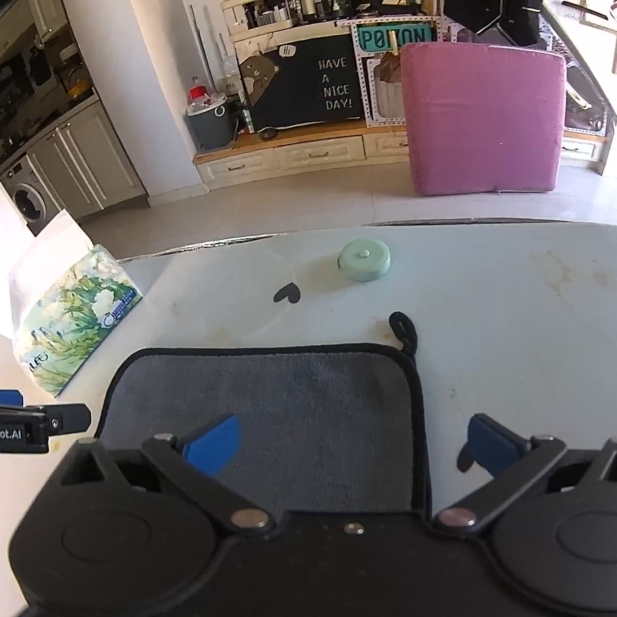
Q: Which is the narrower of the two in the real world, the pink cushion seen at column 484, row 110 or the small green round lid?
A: small green round lid
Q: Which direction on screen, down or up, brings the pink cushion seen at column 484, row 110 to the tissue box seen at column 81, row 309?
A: down
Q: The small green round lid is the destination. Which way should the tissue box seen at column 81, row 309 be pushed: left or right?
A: right
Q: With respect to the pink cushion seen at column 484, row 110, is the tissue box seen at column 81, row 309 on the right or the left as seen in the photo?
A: left
